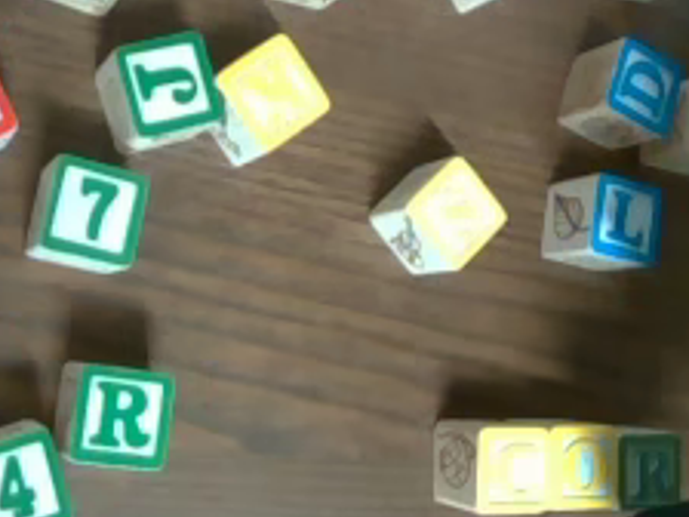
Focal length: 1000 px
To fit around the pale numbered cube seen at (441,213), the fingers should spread 3.9 cm.
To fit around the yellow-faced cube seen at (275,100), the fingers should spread 3.5 cm.
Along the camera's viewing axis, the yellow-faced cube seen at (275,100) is 33.0 cm out.
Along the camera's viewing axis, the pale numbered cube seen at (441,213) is 35.0 cm out.
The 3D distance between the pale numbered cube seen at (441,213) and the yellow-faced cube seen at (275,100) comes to 7.2 cm.
